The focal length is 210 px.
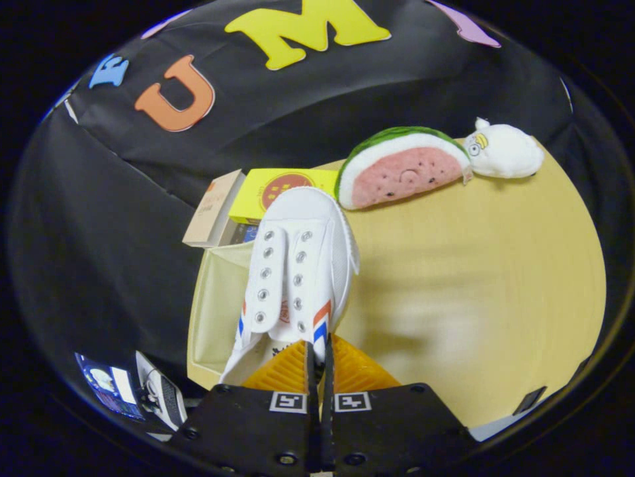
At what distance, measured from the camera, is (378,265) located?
0.376 meters

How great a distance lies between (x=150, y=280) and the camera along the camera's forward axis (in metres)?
0.693

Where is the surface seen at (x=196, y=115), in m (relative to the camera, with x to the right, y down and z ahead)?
(-0.396, -0.456, 0.486)

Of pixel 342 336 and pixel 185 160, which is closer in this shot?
pixel 342 336

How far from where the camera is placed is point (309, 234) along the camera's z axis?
0.158 metres

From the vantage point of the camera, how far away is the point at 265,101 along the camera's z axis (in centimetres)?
46.3

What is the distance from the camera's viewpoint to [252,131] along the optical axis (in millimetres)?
562

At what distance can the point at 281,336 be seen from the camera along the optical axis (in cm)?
13.9

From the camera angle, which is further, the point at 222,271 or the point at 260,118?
the point at 260,118

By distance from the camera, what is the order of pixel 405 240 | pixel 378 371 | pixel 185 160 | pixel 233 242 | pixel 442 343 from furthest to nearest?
pixel 185 160 > pixel 233 242 > pixel 405 240 > pixel 442 343 > pixel 378 371

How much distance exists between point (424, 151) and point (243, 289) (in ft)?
1.551

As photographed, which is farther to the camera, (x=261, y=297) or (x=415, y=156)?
(x=415, y=156)

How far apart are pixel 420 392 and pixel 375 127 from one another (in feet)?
2.138

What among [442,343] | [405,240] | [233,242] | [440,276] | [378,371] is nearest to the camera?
[378,371]

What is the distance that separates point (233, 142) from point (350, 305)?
650 mm

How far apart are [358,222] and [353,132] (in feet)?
1.102

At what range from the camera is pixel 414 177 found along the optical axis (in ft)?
1.133

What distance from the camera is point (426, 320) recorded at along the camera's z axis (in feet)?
0.924

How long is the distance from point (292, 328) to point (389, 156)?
34.3cm

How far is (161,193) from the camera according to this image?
0.764 m

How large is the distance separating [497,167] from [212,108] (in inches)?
29.75

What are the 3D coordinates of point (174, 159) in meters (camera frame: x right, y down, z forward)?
(-0.564, -0.359, 0.642)

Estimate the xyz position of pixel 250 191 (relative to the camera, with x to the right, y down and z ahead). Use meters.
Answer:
(-0.163, -0.130, 0.489)
